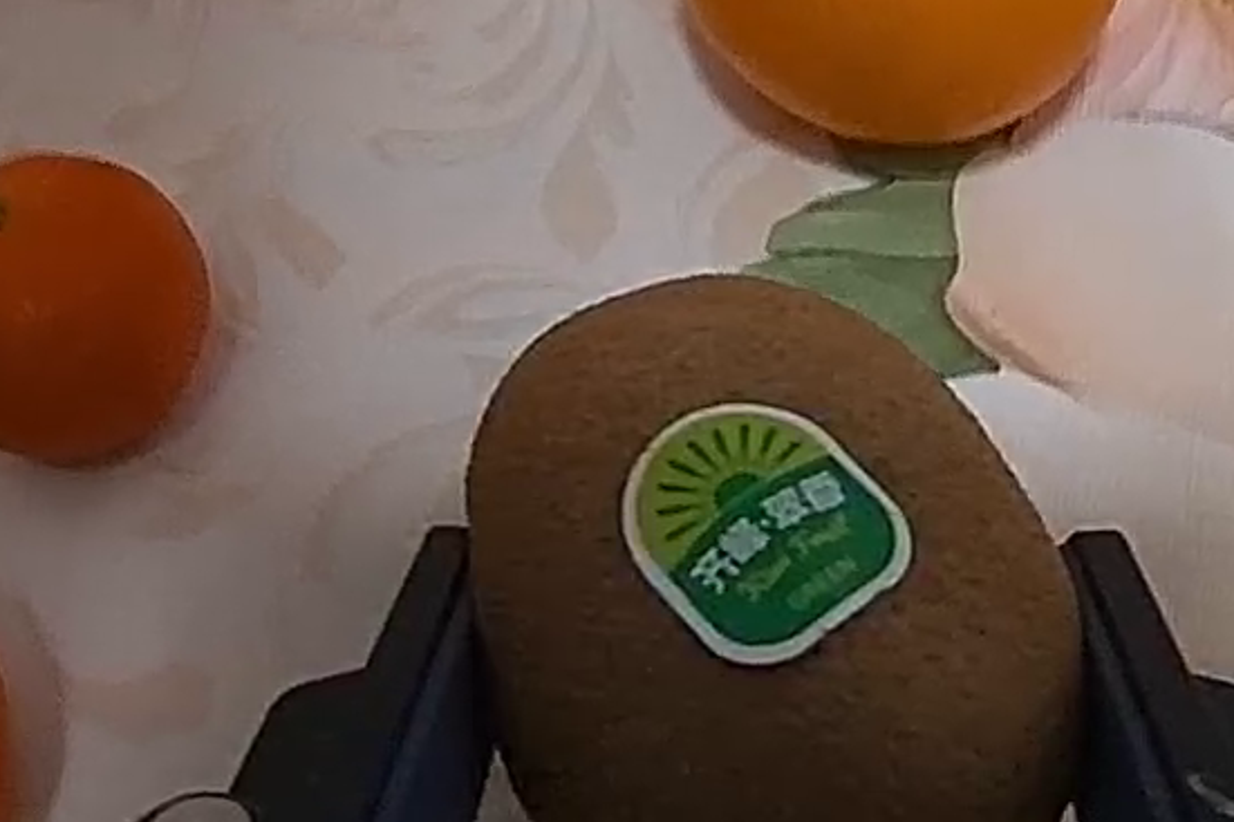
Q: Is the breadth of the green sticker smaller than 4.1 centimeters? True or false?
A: true
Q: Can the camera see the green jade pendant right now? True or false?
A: false
